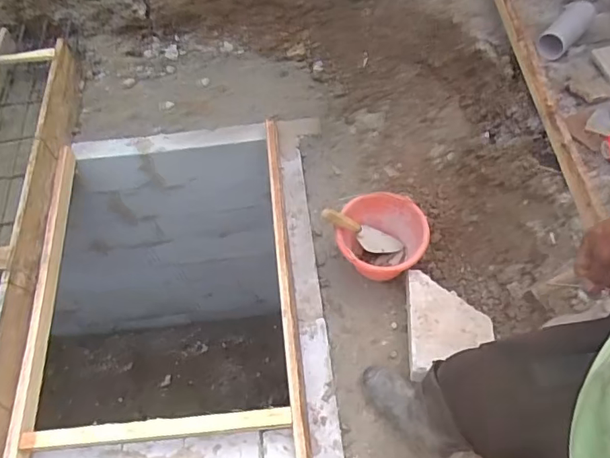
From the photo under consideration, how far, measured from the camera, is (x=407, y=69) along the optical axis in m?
1.846

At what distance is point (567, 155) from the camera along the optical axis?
1.321 m

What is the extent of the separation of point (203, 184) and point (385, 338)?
0.882 metres

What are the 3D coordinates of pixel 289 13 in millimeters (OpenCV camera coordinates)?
(-58, -809, 1926)

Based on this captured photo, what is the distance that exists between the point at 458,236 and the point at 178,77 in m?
1.104

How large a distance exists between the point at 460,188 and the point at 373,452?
78.5 centimetres

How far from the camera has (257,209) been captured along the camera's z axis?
6.574 ft

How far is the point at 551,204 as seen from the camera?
1310 mm

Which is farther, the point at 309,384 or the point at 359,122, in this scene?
the point at 359,122

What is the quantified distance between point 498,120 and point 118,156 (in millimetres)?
1189

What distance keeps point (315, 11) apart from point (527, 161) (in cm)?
99.5

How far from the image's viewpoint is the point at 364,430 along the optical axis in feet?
4.010

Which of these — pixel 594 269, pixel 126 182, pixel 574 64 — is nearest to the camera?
pixel 594 269

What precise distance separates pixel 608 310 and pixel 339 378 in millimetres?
827

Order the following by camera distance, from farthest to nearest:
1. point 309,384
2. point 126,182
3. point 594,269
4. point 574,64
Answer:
point 126,182 > point 574,64 > point 309,384 > point 594,269

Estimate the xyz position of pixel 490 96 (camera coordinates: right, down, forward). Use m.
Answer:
(0.583, -0.415, 1.607)

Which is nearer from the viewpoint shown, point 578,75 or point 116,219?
point 578,75

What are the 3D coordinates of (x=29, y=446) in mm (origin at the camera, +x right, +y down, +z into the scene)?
(-636, 502, 1184)

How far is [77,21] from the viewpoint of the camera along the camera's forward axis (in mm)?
1851

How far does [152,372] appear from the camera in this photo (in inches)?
105.53

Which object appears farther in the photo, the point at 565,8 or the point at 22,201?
the point at 565,8

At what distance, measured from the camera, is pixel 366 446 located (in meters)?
1.204

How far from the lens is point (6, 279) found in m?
1.294
